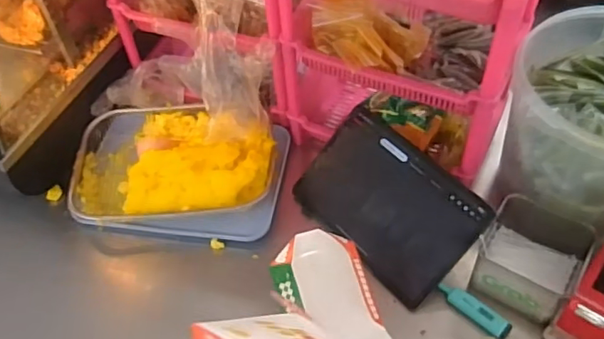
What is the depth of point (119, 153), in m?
0.788
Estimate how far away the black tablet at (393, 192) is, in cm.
74.9
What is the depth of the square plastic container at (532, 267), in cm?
70.0
